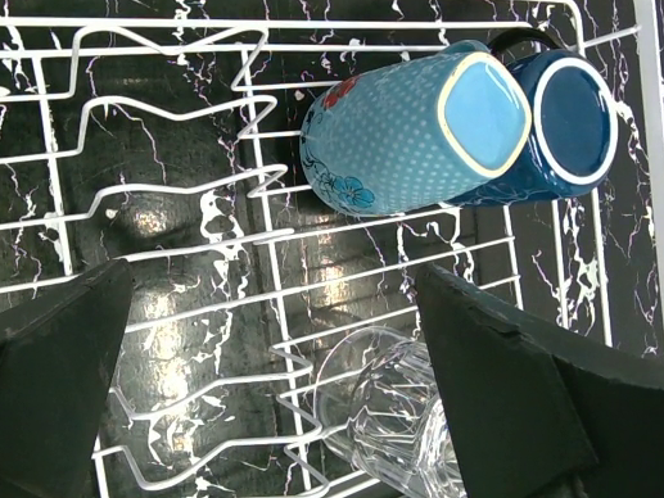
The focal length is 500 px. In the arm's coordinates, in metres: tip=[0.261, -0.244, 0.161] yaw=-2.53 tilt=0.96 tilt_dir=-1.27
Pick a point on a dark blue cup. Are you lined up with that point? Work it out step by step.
Dark blue cup: pixel (567, 158)
Where the gripper would land if lowered straight down: (172, 248)
Gap right in the image ≈ 0.188 m
Gap up in the image ≈ 0.052 m
Image right, in the arm's axes = (cos(yaw), sin(yaw)) = (cos(-2.53), sin(-2.53)) = (-0.819, -0.574)
Image up, in the arm's axes = (-sin(yaw), cos(yaw)) = (0.574, -0.819)
Move = gap right · image right + gap up · image up = 0.188 · (-0.819, -0.574) + 0.052 · (0.574, -0.819) = (-0.124, -0.150) m
New position = tip + move = (0.261, -0.244) + (-0.124, -0.150) = (0.137, -0.394) m
Length of the move = √((-0.124)² + (-0.150)²) = 0.195 m
Lined up (within 0.02 m)? 0.195 ≥ 0.02, so no
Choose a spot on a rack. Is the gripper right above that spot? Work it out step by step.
Rack: pixel (247, 40)
Where the gripper would land if lowered straight down: (172, 248)
Gap right in the image ≈ 0.042 m
Gap up in the image ≈ 0.127 m
Image right, in the arm's axes = (cos(yaw), sin(yaw)) = (cos(-2.53), sin(-2.53)) = (-0.819, -0.574)
Image up, in the arm's axes = (-sin(yaw), cos(yaw)) = (0.574, -0.819)
Move = gap right · image right + gap up · image up = 0.042 · (-0.819, -0.574) + 0.127 · (0.574, -0.819) = (0.038, -0.128) m
New position = tip + move = (0.261, -0.244) + (0.038, -0.128) = (0.299, -0.372) m
Length of the move = √(0.038² + (-0.128)²) = 0.134 m
Lined up (within 0.02 m)? 0.134 ≥ 0.02, so no
